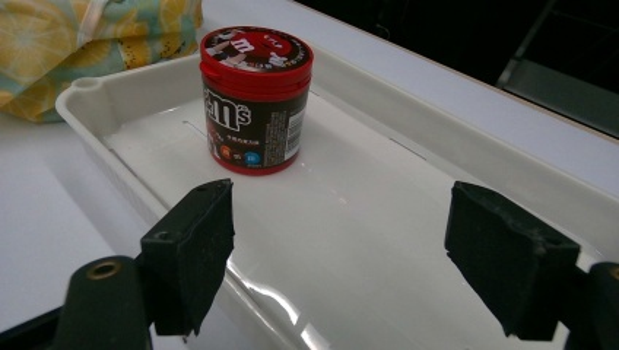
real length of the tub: 0.092 metres
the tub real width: 0.059 metres
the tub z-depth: 0.172 metres
